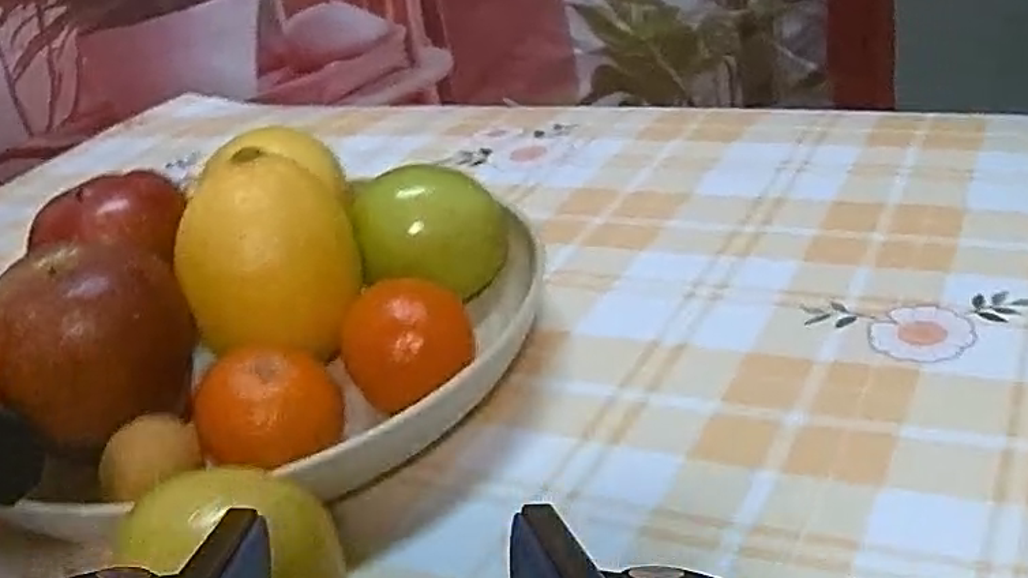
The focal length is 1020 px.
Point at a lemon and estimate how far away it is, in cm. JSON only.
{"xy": [270, 269], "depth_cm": 27.9}
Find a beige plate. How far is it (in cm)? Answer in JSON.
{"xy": [376, 447], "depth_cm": 23.6}
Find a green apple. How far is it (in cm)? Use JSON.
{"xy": [421, 220], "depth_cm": 30.7}
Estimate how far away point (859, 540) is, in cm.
19.4
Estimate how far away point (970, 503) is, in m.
0.192
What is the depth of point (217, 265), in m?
0.282
